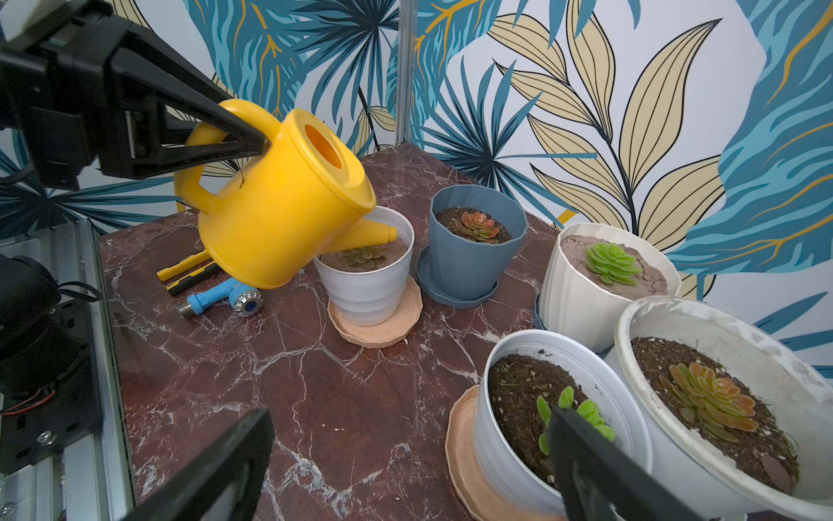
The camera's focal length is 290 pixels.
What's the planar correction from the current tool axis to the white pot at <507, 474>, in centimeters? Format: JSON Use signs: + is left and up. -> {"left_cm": -7.4, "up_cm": -15.0}
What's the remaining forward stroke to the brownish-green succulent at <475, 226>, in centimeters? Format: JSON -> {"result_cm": 32.2}
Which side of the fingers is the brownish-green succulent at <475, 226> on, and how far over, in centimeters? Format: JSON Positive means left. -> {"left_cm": -9.0}
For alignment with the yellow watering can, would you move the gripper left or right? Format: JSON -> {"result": "left"}
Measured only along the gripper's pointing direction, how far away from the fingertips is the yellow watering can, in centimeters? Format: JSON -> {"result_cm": 14.7}
